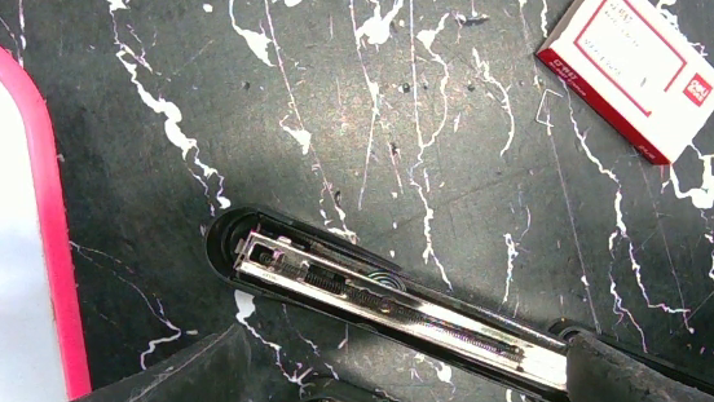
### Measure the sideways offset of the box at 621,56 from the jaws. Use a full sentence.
Measured left/right from the fingertips, the box at 621,56 sits 8.0 cm right.

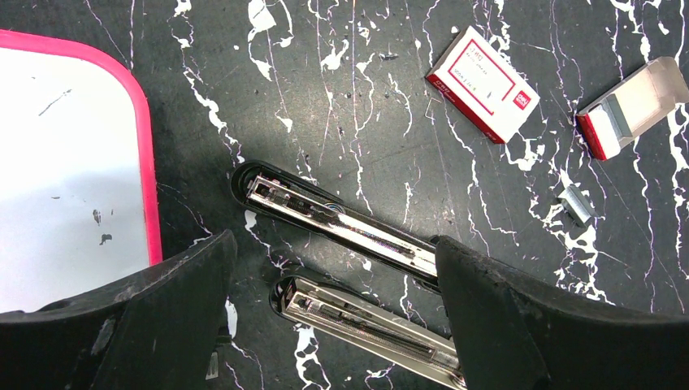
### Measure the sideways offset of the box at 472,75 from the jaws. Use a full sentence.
Measured left/right from the fingertips, the box at 472,75 sits 8.7 cm right.

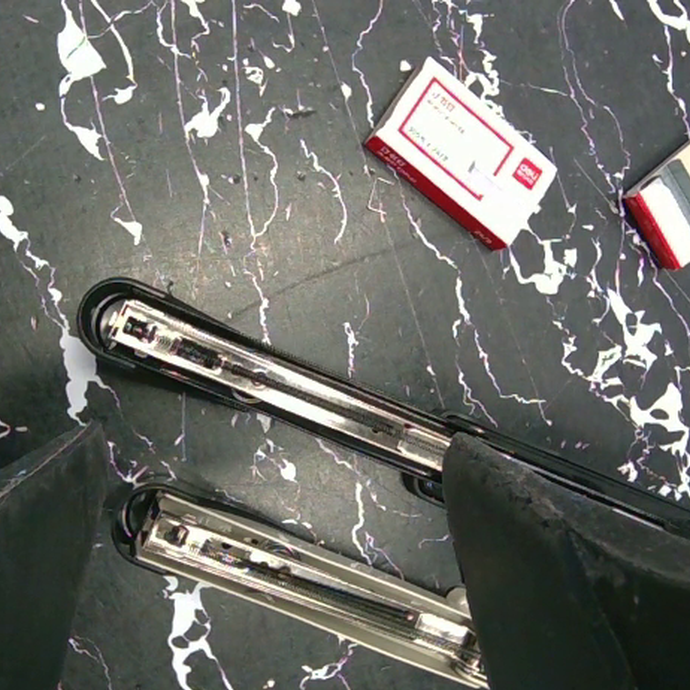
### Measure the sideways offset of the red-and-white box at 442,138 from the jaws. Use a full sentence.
Measured left/right from the fingertips, the red-and-white box at 442,138 sits 6.4 cm right.

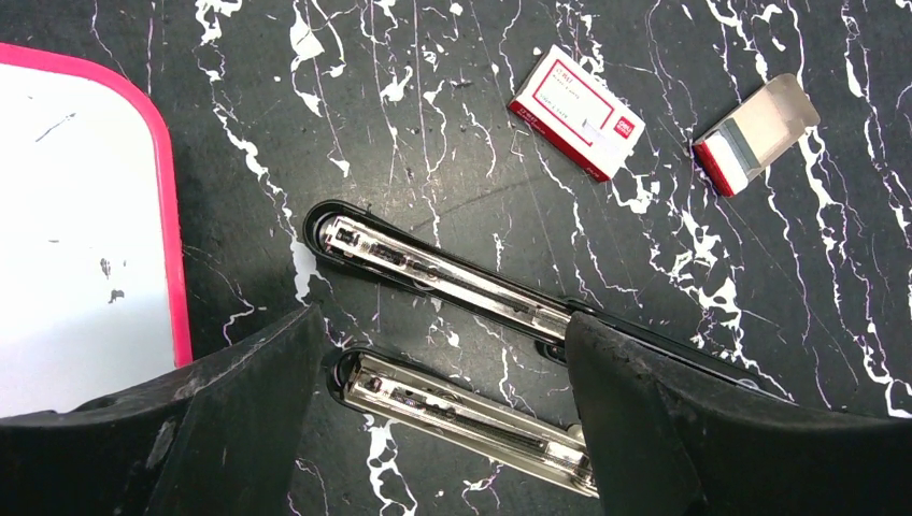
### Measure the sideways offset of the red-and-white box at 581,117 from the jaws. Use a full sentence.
Measured left/right from the fingertips, the red-and-white box at 581,117 sits 7.4 cm right.

